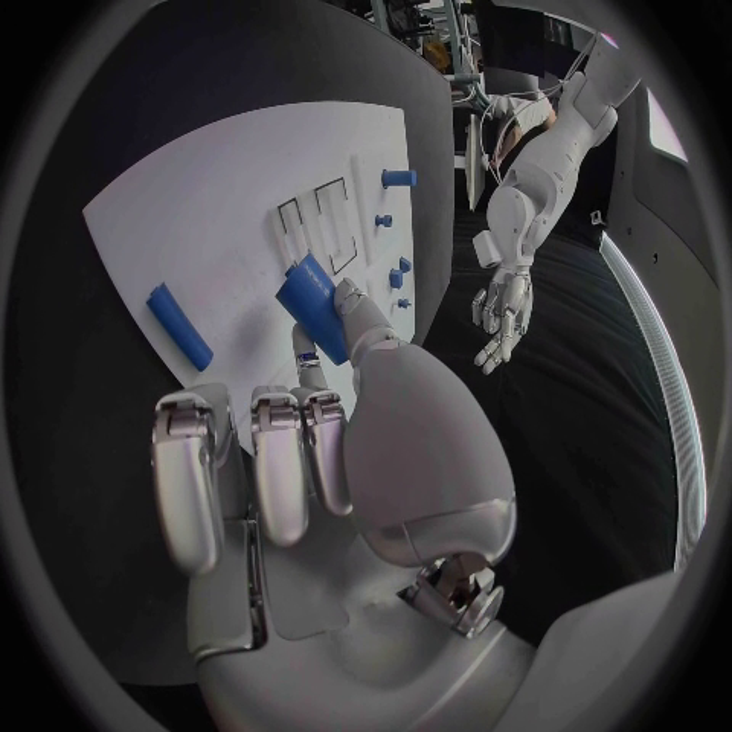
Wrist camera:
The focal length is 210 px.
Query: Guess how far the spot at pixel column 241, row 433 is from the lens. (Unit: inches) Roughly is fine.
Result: 6 inches.
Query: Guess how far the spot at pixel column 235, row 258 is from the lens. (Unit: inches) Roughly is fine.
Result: 5 inches.
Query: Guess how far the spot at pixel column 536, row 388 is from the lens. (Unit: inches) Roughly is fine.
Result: 29 inches.
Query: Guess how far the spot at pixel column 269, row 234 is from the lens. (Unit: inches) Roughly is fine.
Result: 6 inches.
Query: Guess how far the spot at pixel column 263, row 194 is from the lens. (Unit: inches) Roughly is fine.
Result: 5 inches.
